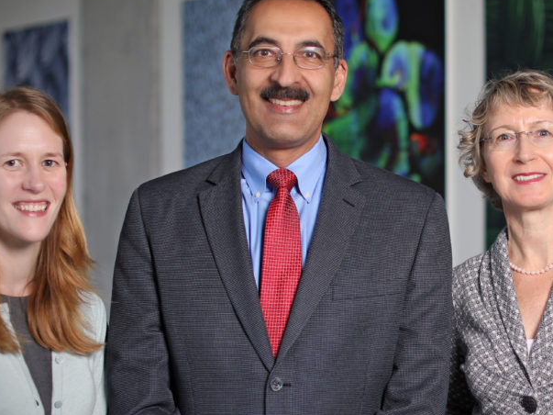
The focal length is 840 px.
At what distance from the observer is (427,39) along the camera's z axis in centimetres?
357

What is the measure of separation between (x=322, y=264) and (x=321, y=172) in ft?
0.89

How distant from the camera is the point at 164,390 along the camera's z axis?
6.08 feet

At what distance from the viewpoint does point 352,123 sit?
391cm

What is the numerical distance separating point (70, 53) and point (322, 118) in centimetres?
397

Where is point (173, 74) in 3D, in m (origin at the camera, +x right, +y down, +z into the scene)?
(-0.59, -0.76, 4.94)

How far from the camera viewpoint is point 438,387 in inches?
72.6

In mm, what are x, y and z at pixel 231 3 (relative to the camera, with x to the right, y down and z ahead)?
(-233, -1072, 4500)

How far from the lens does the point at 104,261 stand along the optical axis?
5295 millimetres

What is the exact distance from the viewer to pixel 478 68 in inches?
134

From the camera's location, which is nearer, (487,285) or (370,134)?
(487,285)

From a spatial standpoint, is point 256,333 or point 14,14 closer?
point 256,333

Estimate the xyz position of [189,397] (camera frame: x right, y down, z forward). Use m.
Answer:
(-0.19, 0.41, 1.85)

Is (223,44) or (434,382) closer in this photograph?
(434,382)

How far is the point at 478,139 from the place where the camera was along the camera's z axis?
2051mm

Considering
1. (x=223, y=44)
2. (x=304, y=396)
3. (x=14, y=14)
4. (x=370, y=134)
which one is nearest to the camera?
(x=304, y=396)

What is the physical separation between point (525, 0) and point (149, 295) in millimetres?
2065

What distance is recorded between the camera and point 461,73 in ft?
11.4

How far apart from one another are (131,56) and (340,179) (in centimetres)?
346

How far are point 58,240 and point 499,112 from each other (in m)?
1.09

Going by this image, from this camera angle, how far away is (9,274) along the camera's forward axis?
6.49 ft

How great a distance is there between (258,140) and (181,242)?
0.30 metres

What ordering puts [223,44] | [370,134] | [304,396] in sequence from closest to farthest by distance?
[304,396], [370,134], [223,44]
